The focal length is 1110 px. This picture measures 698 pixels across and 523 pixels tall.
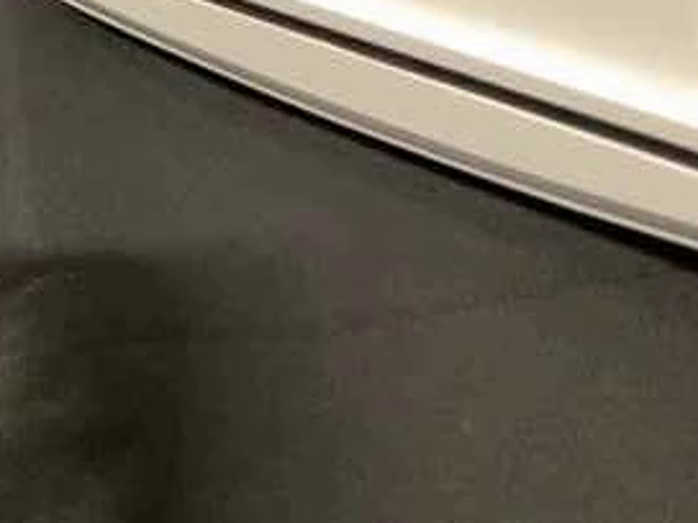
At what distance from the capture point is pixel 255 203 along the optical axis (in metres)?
0.260

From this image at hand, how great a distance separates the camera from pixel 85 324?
0.231m

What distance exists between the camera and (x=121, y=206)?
259mm

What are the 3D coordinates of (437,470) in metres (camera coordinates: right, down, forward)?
(0.015, 0.036, 0.207)

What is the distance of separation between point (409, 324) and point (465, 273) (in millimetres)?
19

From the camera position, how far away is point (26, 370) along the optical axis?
221 millimetres

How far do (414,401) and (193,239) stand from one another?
2.52 inches

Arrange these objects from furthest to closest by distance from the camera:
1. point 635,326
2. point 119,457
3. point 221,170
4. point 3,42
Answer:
point 3,42 > point 221,170 > point 635,326 > point 119,457

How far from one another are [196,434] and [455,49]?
97mm

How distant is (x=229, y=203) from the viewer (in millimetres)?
260

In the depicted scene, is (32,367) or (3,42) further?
(3,42)

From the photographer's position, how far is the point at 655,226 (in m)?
0.237

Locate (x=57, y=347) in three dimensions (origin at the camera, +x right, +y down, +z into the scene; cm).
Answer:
(-5.9, 1.8, 22.6)

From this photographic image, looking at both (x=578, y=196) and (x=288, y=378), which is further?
(x=578, y=196)

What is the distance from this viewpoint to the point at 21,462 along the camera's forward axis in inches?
8.08

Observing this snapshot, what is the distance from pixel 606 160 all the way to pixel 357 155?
0.062 meters

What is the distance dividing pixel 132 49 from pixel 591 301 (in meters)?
0.146

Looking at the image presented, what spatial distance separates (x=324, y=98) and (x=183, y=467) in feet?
0.346

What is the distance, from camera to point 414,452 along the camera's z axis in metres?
0.209

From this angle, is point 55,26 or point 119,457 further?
point 55,26

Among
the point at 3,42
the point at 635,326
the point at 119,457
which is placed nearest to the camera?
the point at 119,457

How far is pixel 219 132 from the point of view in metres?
0.281

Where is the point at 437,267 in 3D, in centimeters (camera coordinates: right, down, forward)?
(1.8, 0.1, 24.4)
